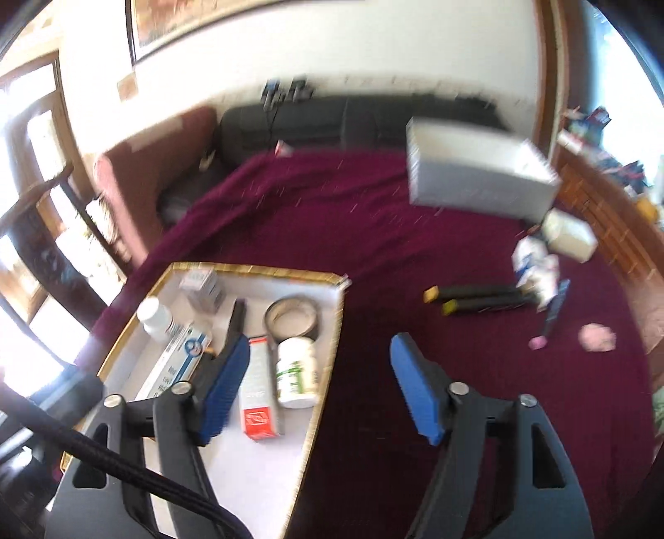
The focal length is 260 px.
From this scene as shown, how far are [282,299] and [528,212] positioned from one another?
462mm

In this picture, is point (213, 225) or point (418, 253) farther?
point (213, 225)

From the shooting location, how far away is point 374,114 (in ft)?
3.86

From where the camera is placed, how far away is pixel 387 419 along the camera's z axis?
7.28 inches

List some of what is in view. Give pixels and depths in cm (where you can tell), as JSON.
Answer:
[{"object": "green label", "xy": [297, 369], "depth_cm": 19.3}, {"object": "smaller cream carton", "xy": [571, 236]}, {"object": "small white round bottle", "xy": [156, 317], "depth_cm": 21.4}, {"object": "grey-white rectangular box", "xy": [477, 174], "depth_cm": 33.6}, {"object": "wide maroon cloth", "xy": [374, 216], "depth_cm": 40.0}, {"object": "long white-and-blue flat carton", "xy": [179, 357], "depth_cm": 21.7}]

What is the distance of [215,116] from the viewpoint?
1.47 metres

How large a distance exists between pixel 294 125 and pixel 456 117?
3.048 ft

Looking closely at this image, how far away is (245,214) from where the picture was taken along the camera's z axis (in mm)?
419

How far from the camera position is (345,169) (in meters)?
0.54

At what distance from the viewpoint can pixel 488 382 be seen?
0.625 ft

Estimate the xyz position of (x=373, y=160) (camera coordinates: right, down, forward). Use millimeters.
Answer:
(132, -274, 573)

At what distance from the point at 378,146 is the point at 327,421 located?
136.2 cm

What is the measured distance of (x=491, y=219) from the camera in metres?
0.37

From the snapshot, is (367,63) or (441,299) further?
(367,63)

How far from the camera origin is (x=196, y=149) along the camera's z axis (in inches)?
53.32

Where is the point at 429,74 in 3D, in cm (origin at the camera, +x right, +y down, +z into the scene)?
(67.3, -120.4, 109.7)

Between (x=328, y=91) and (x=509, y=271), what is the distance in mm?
1540

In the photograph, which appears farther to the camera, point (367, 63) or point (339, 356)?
point (367, 63)
